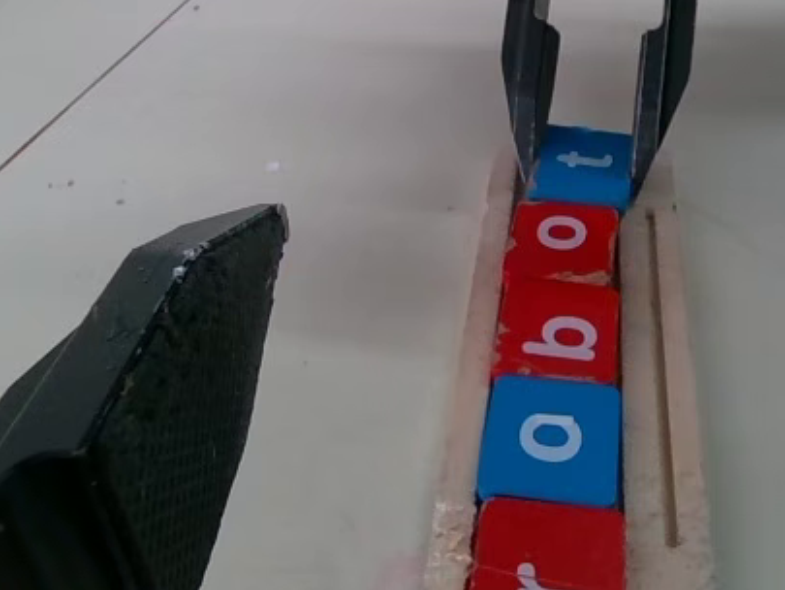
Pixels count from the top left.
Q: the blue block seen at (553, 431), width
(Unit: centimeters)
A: 3.1 cm.
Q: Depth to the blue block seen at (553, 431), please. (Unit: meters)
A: 0.175 m.
